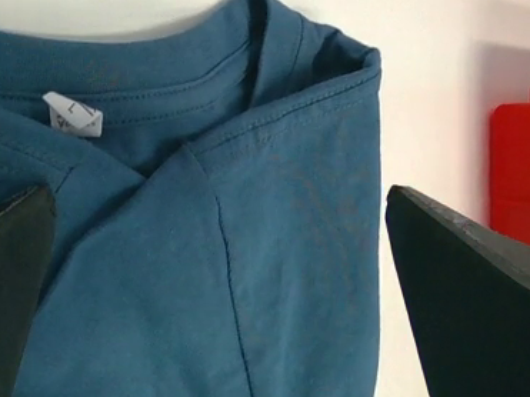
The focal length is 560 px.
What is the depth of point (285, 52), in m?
0.218
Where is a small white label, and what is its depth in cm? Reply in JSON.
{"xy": [72, 112], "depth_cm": 16.4}
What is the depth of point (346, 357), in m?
0.231
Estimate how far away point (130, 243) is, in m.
0.175
